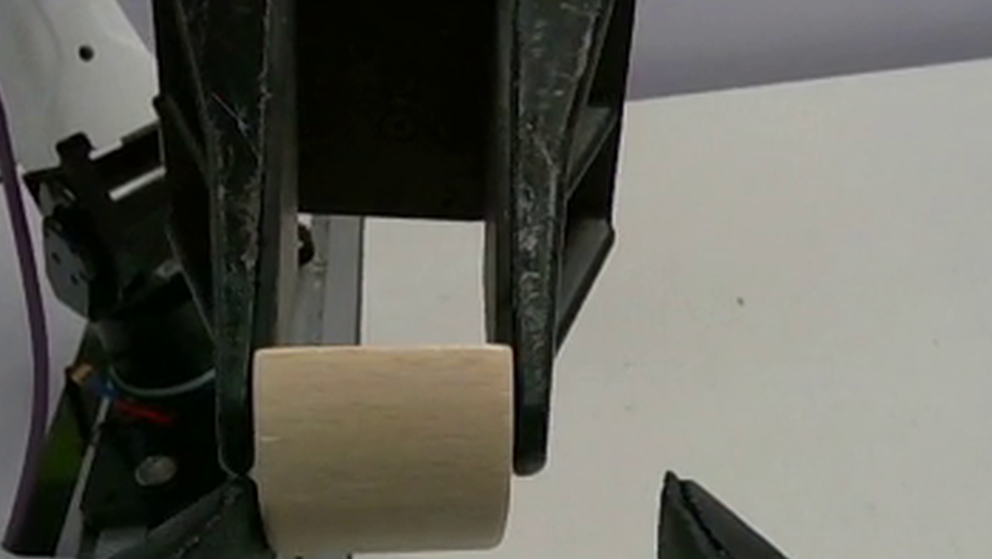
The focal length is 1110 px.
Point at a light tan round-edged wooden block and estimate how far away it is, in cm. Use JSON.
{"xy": [381, 438], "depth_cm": 12.9}
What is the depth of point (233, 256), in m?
0.146
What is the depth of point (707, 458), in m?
0.517
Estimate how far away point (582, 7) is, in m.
0.157
